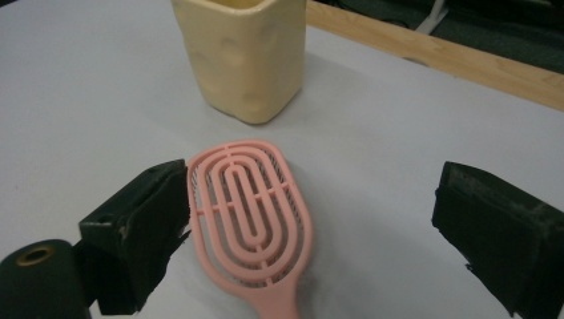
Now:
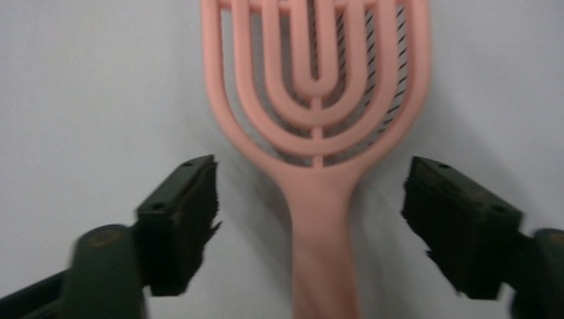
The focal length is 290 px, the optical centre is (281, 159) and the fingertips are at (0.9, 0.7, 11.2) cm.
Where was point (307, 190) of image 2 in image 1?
[267, 301]
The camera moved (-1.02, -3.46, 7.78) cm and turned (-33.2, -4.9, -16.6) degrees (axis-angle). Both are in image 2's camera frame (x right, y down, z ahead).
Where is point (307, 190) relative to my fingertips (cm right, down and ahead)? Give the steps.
Match in image 1: (267, 301)
Lens distortion: small
Without the rotation = (267, 301) rotated by (33.2, 4.9, 16.6) degrees = (279, 119)
Parallax in y = 119 - 190 = -71 px
Pixels from centre = 119 - 159 = -40 px
Depth = (focal length · move down - pixels from centre · move ahead) / parallax = (290 · (-3.46) - (-40) · 7.78) / (-71) = (-1003.4 - (-311.2)) / (-71) = -692.2 / (-71) = 9.7 cm
Right of the camera = (x - centre x) · depth / focal length = (307 - 281) · 9.7 / 290 = 0.9 cm
Down from the camera = (y - centre y) · depth / focal length = (190 - 159) · 9.7 / 290 = 1.0 cm
Offset = (right, down, depth) - fingertips = (0.9, 1.0, 9.7) - (0.9, 0.7, 11.2) = (0.0, 0.3, -1.5) cm
If I closed now, would that point be between the fingertips? yes
